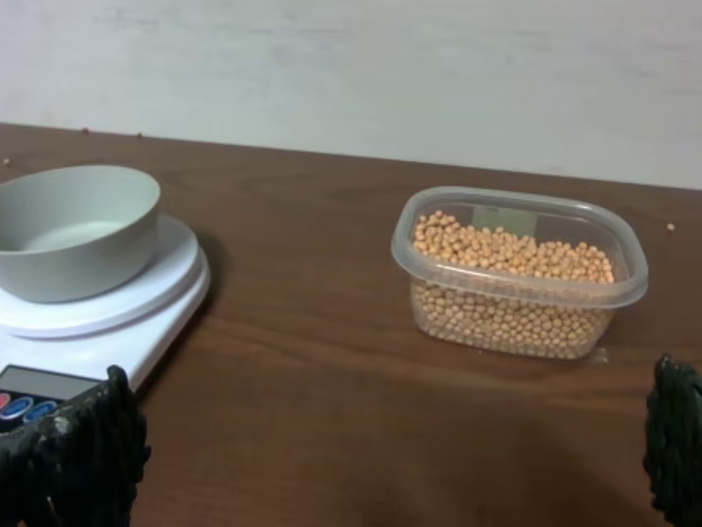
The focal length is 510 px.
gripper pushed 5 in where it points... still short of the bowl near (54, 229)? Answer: Yes
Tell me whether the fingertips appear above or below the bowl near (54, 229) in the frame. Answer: In the frame, the fingertips are below the bowl near (54, 229).
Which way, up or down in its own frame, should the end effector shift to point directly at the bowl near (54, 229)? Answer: In gripper coordinates, the vertical direction toward the bowl near (54, 229) is down.
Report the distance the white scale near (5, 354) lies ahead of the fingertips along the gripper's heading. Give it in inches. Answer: 6.6 in or so.
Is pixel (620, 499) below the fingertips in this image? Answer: Yes.
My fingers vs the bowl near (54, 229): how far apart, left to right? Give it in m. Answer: Estimate: 0.242 m to the left.
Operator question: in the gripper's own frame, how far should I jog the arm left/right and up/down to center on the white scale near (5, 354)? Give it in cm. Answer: The gripper should go 22.3 cm to the left and 11.2 cm down.
